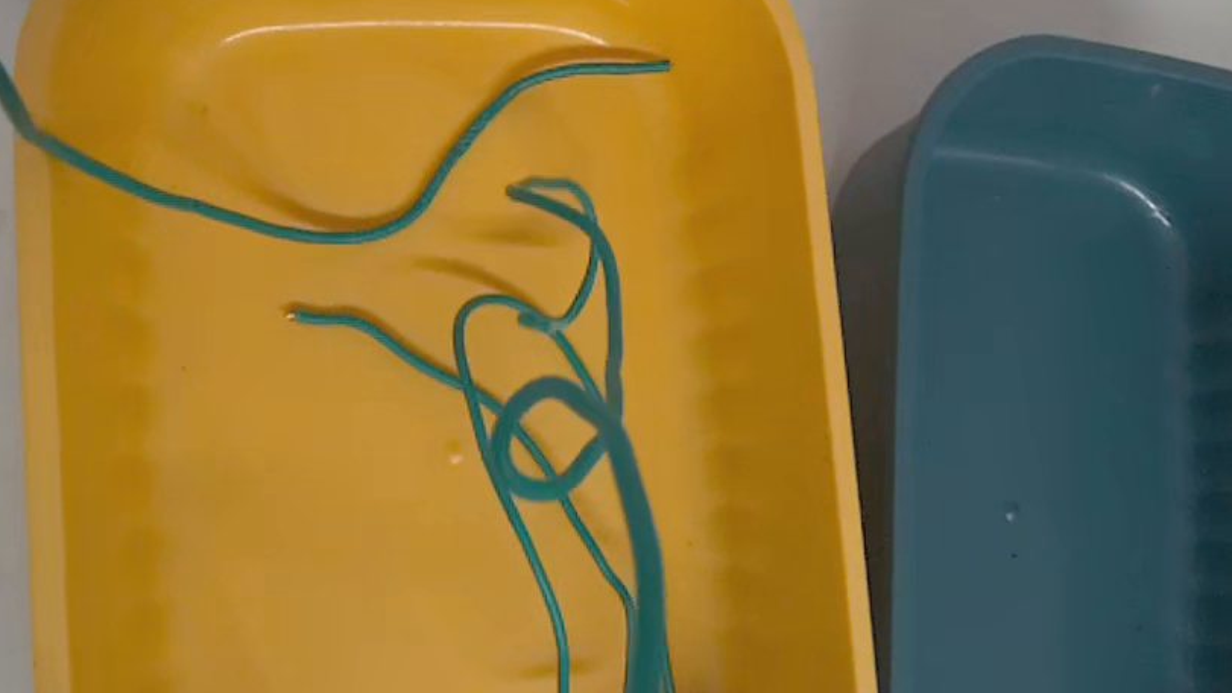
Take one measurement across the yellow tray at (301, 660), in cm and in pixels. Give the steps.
Real size ≈ 17.3 cm
Opposite edges: (28, 473), (847, 424)
Size in the image = sqrt((847 - 28)^2 + (473 - 424)^2) = 820 px
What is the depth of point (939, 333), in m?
0.33
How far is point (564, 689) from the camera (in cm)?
27.2
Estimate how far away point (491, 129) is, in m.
0.28
